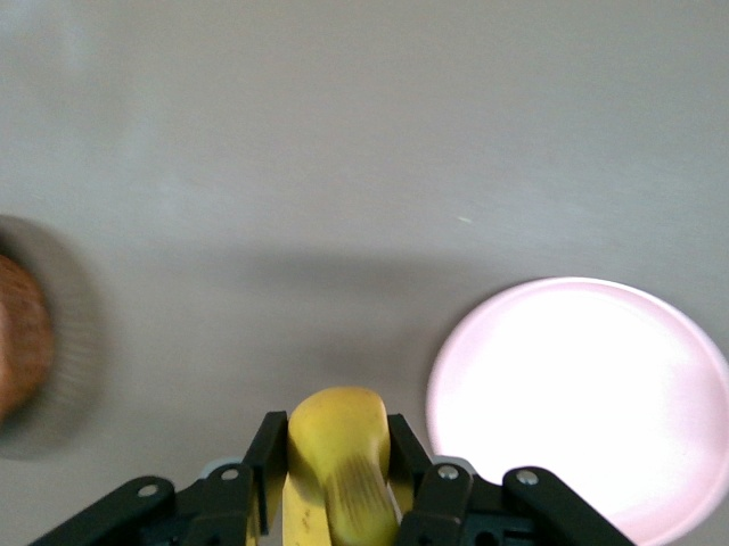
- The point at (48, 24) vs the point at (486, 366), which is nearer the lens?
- the point at (486, 366)
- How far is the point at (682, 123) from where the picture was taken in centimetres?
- 29.9 cm
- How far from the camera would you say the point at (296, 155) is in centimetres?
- 36.4 cm
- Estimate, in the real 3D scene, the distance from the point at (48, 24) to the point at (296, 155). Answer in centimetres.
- 28.4 cm
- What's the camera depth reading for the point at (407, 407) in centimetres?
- 35.4 cm
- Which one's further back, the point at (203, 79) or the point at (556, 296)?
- the point at (203, 79)
